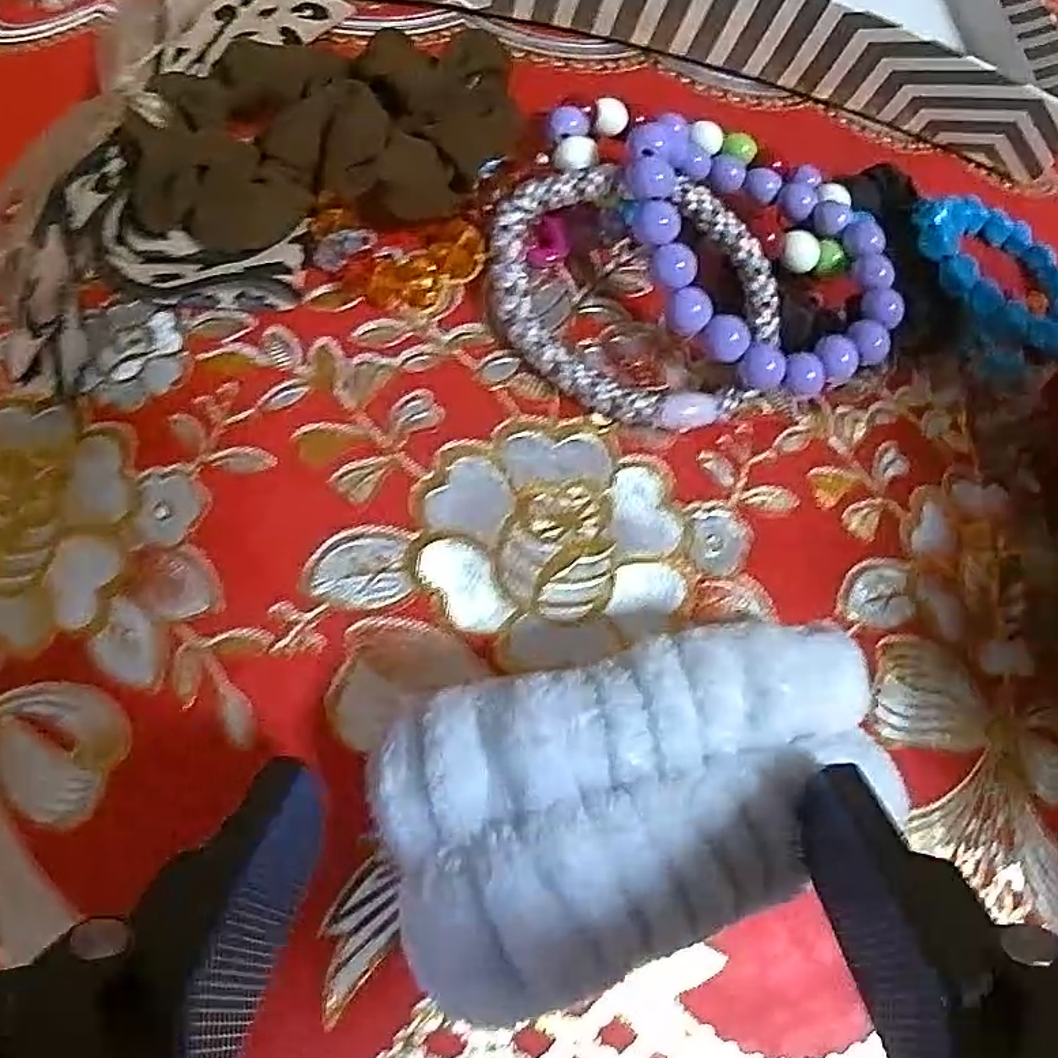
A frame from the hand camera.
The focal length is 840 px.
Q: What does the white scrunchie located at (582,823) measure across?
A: 4.2 cm
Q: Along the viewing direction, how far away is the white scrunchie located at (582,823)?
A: 10.8 cm
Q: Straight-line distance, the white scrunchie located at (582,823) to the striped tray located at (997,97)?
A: 22.5 cm
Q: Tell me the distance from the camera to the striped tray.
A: 19.0 cm
